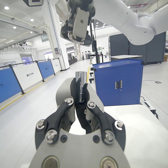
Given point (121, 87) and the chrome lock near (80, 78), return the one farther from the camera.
Point (121, 87).

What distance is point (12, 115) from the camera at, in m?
~1.645 m.

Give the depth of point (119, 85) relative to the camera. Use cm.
~106.8 cm.

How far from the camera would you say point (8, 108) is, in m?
~2.032 m.

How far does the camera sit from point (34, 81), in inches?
~136.3 in.

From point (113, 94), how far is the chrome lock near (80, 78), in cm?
~111.5 cm.

